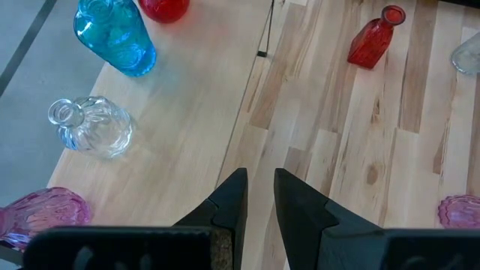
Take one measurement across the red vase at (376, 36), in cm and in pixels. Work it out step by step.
True span ~ 5.5 cm
Endpoints: (363, 27), (389, 44)
Span in pixels = sqrt((389 - 363)**2 + (44 - 27)**2) = 31 px
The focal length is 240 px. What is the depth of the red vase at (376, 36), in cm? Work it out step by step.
Depth = focal length * true span / span in pixels = 240 * 5.5 / 31 = 42.6 cm
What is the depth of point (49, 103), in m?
1.388
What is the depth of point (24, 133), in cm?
134.5
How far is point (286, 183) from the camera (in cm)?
8.7
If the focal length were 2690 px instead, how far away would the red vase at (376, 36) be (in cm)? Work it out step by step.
Depth = focal length * true span / span in pixels = 2690 * 5.5 / 31 = 477.3 cm
